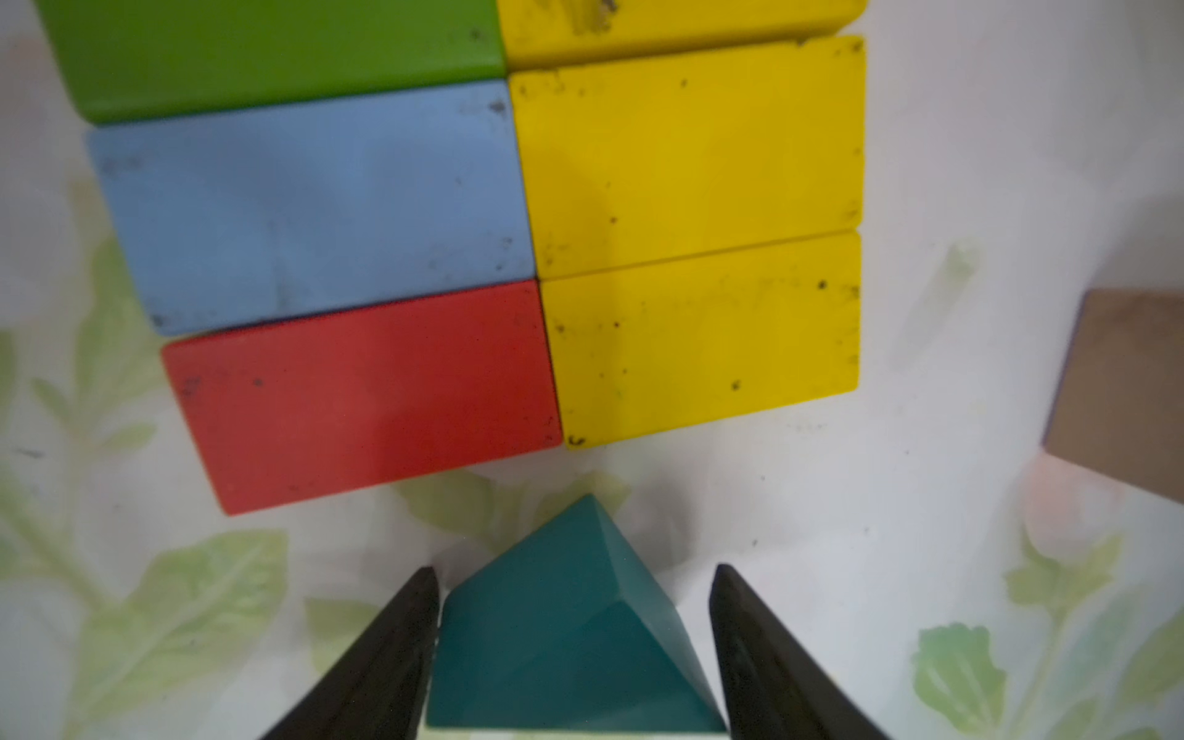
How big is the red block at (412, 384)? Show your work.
Actual size ≈ 6.1 cm
Opposite edges: (191, 431), (548, 356)
Size in the image = √((548 − 191)² + (431 − 356)²) = 365 px
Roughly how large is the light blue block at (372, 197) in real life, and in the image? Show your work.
Actual size ≈ 6.2 cm
Opposite edges: (117, 234), (521, 176)
Size in the image = √((521 − 117)² + (234 − 176)²) = 408 px
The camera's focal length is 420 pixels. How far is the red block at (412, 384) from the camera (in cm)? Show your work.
Depth = focal length × actual size / size in the image = 420 × 6.1 / 365 = 7.0 cm
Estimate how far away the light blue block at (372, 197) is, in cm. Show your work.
Depth = focal length × actual size / size in the image = 420 × 6.2 / 408 = 6.4 cm
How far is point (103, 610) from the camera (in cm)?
8.9
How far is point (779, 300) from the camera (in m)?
0.078
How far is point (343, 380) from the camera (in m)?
0.071
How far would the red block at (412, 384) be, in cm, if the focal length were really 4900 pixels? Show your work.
Depth = focal length × actual size / size in the image = 4900 × 6.1 / 365 = 81.9 cm
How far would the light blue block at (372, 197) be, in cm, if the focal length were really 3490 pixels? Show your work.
Depth = focal length × actual size / size in the image = 3490 × 6.2 / 408 = 53.0 cm
